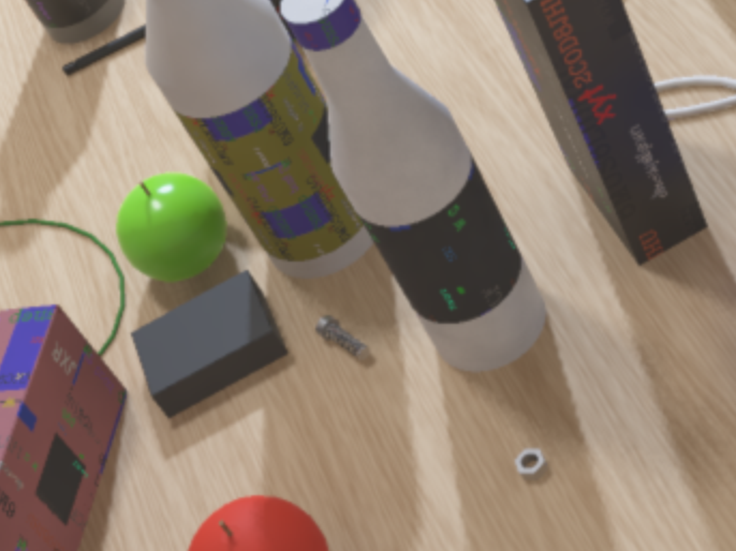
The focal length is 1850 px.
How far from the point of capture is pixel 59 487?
93.1cm

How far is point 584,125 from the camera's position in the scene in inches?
33.33

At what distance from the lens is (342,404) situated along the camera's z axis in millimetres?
938

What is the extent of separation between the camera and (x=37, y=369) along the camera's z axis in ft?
3.025

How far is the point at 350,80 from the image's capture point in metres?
0.788

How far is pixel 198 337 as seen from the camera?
38.37 inches

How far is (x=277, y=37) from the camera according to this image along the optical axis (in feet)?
2.975

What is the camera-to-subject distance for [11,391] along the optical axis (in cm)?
91.6
